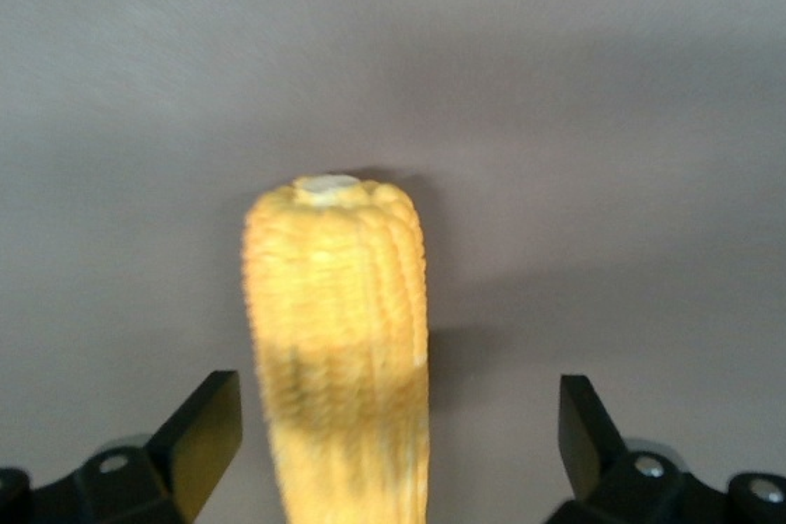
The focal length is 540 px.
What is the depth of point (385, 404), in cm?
15.2
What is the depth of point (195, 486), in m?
0.12
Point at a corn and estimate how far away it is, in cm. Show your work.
Position in the image: (332, 243)
Opposite edges: (255, 354), (426, 347)
Size in the image = √((426 − 255)² + (354 − 347)²) = 171 px
Real size ≈ 4.8 cm
Depth = focal length × real size ÷ size in the image = 540 × 4.8 ÷ 171 = 15.2 cm
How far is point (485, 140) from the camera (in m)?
0.17
